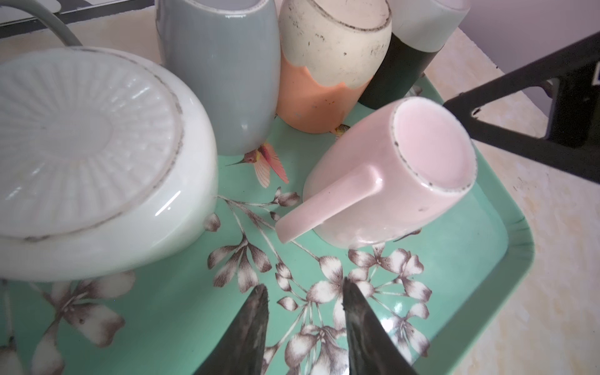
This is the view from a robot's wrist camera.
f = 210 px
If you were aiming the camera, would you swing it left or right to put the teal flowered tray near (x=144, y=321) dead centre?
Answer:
Left
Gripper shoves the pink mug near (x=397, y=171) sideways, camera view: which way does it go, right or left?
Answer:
Right
